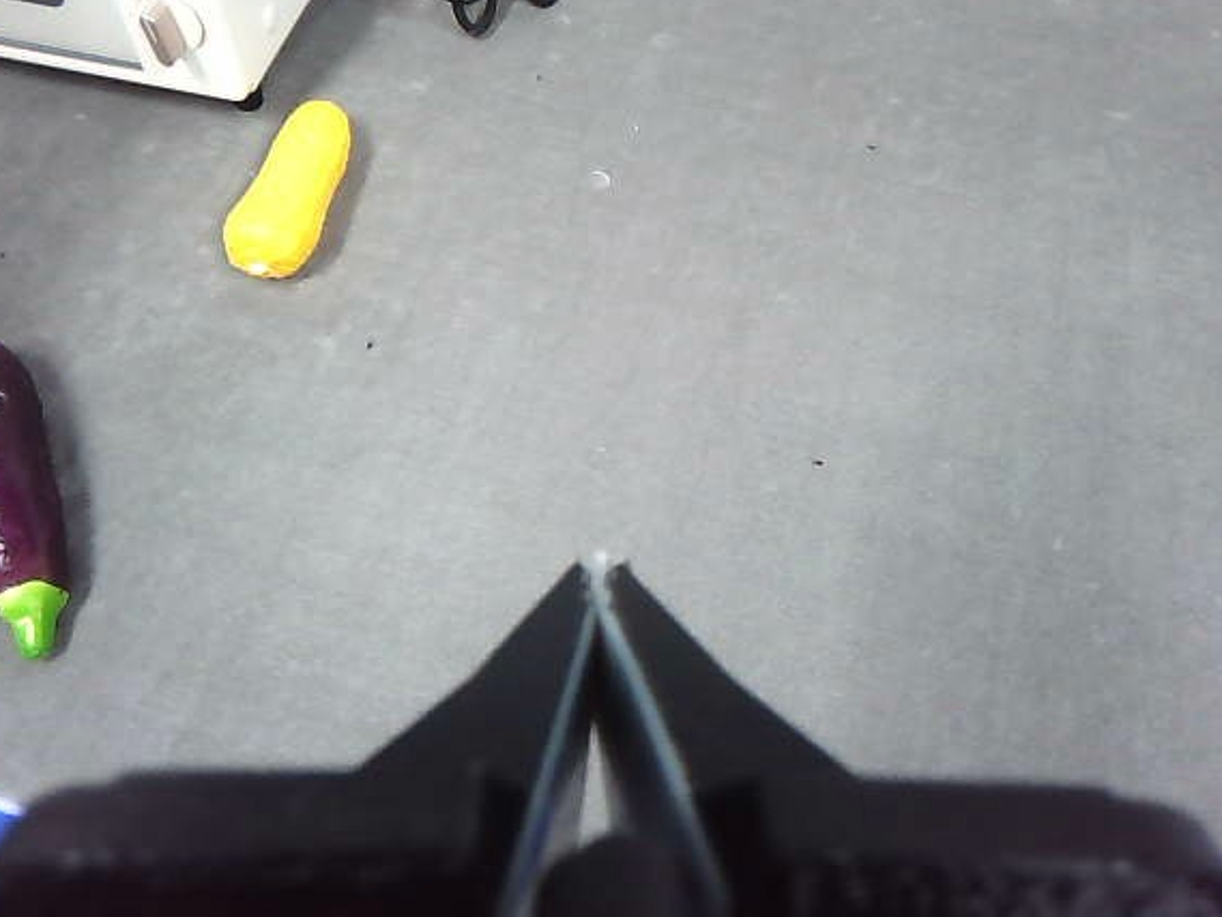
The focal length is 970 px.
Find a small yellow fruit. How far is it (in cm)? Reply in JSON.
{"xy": [271, 235], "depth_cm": 51.5}
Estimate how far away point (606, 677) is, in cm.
11.0
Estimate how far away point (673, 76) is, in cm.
65.0
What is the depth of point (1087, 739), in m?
0.435
